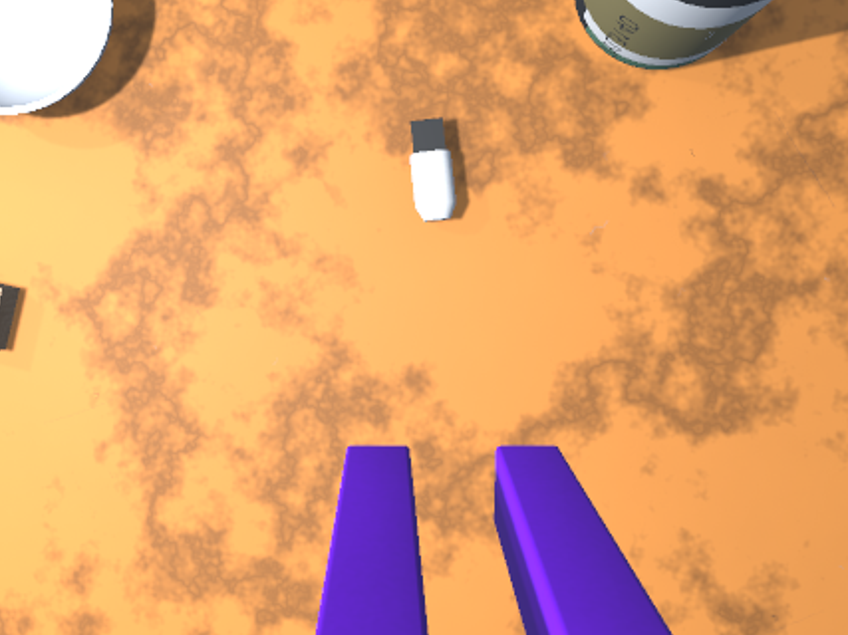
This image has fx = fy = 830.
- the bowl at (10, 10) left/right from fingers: 16.4 centimeters left
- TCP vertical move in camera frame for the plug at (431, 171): Up
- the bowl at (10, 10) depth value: 35.2 centimeters
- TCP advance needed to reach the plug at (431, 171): 22.7 centimeters
